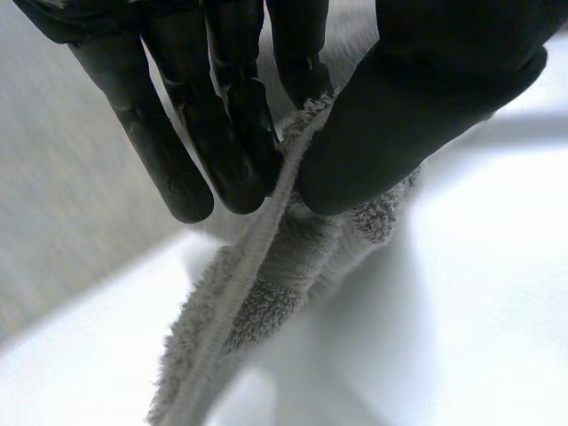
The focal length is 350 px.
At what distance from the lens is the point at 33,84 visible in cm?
52.6

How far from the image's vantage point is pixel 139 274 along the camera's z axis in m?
0.583

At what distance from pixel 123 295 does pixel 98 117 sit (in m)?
0.294

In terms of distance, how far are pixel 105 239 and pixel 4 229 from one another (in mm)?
143

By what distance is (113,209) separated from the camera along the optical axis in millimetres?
610

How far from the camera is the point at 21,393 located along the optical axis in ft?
1.402

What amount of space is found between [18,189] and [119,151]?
161mm

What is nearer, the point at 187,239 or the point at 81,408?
the point at 81,408

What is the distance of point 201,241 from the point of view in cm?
58.9

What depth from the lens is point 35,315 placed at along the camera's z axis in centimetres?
58.7

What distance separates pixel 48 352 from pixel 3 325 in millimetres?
152

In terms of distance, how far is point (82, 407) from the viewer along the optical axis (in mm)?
359

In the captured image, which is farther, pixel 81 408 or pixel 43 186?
pixel 43 186

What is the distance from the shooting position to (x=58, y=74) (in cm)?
53.7

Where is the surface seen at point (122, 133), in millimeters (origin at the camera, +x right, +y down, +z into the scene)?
(-279, -141, 593)

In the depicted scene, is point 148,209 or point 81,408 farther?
point 148,209

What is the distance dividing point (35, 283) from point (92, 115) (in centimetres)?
29.7

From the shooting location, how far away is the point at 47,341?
1.706 feet

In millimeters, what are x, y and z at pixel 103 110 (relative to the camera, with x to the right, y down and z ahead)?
(-301, -175, 574)

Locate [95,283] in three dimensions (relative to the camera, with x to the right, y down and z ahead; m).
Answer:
(-0.339, 0.121, 0.619)

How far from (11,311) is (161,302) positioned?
0.984 feet
